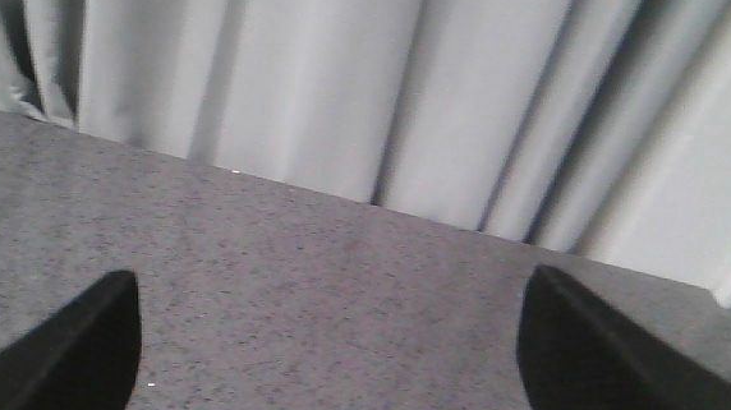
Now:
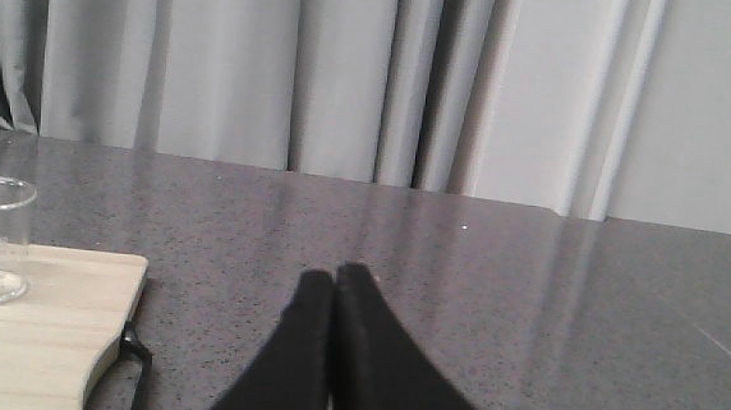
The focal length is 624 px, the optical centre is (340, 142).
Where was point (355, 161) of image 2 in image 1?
[463, 202]
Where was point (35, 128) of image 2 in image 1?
[71, 123]
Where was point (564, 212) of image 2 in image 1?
[730, 300]
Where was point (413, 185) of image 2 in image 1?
[530, 241]
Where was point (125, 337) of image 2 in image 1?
out of view
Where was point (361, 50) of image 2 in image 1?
[494, 73]
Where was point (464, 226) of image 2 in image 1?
hidden
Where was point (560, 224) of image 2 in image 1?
[727, 328]
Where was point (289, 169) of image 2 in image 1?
[375, 202]
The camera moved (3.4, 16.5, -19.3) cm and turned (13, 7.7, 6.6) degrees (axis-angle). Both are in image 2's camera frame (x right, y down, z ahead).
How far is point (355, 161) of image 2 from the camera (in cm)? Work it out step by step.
Same point in image 1: (463, 202)
Lens distortion: small
Without the rotation = (463, 202) rotated by (-13, -7.7, -6.6) degrees = (396, 338)
Parallax in y = 338 - 161 = 177 px
Pixels from centre = 338 - 142 = 196 px
Depth = (focal length · move down - pixels from centre · move ahead) / parallax = (624 · 16.5 - 196 · (-19.3)) / 177 = (10296 - (-3782.8)) / 177 = 14078.8 / 177 = 79.5 cm
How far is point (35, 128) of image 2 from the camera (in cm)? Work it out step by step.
Same point in image 1: (71, 123)
Lens distortion: small
Without the rotation = (71, 123) rotated by (-13, -7.7, -6.6) degrees = (-36, 310)
Parallax in y = 310 - 128 = 182 px
Pixels from centre = 310 - 142 = 168 px
Depth = (focal length · move down - pixels from centre · move ahead) / parallax = (624 · 16.5 - 168 · (-19.3)) / 182 = (10296 - (-3242.4)) / 182 = 13538.4 / 182 = 74.4 cm
